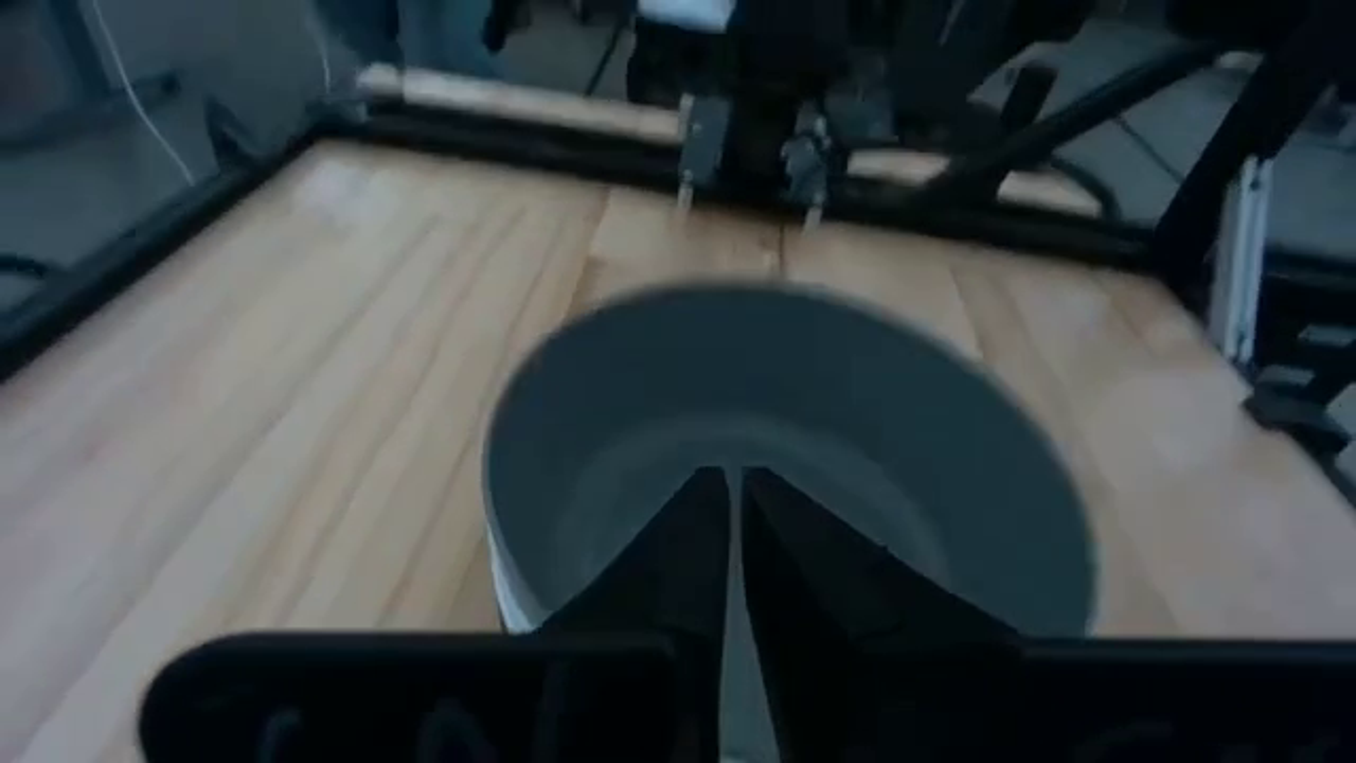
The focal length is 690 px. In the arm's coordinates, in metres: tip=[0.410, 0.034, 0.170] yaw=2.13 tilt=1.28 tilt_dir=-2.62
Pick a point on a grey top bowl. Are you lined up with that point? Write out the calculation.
Grey top bowl: at (850, 424)
Going straight down, the gripper lands: below the image
Gap right in the image ≈ 0.059 m
Gap up in the image ≈ 0.115 m
Image right, in the arm's axes = (cos(yaw), sin(yaw)) = (cos(2.13), sin(2.13)) = (-0.531, 0.848)
Image up, in the arm's axes = (-sin(yaw), cos(yaw)) = (-0.848, -0.531)
Move = gap right × image right + gap up × image up = 0.059 × (-0.531, 0.848) + 0.115 × (-0.848, -0.531) = (-0.129, -0.011) m
New position = tip + move = (0.410, 0.034) + (-0.129, -0.011) = (0.281, 0.023) m
Length of the move = √((-0.129)² + (-0.011)²) = 0.129 m
Lined up (within 0.02 m)? 0.129 ≥ 0.02, so no
